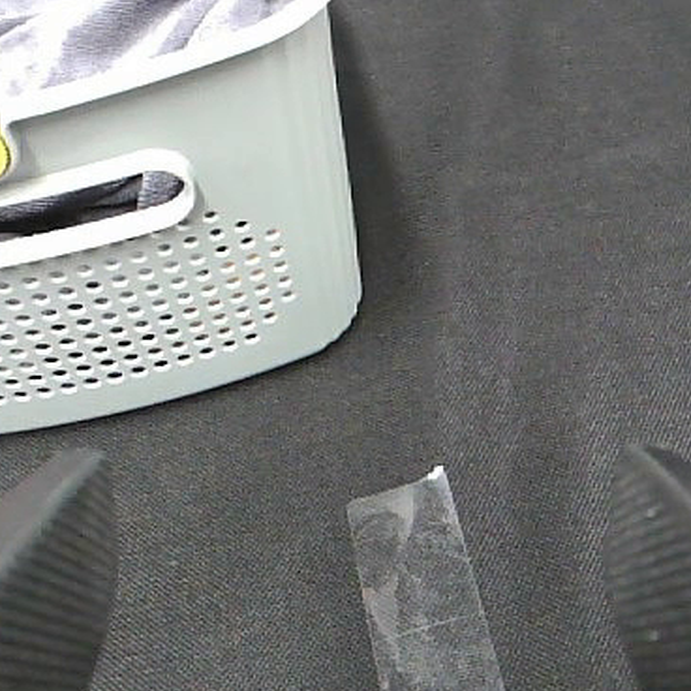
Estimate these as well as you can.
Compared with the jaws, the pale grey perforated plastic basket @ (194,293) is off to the left.
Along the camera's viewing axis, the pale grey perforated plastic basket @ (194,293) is 367 mm out.
